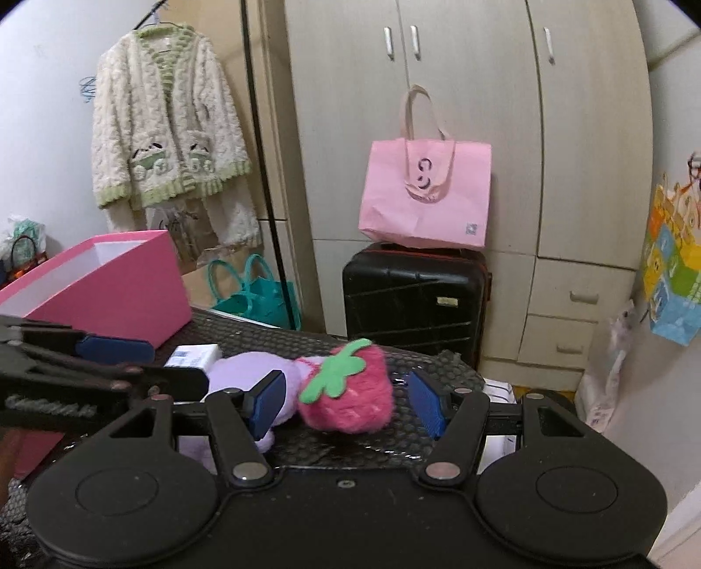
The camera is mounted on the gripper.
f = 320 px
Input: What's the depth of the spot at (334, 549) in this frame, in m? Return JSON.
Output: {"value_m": 0.037}
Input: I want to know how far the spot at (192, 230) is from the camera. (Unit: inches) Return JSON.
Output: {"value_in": 54.2}
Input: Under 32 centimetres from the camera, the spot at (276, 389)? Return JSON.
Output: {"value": true}
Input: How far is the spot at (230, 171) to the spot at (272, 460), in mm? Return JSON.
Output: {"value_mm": 1046}
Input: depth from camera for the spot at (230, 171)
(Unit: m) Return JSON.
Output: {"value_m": 1.002}
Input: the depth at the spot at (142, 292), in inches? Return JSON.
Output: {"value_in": 11.2}
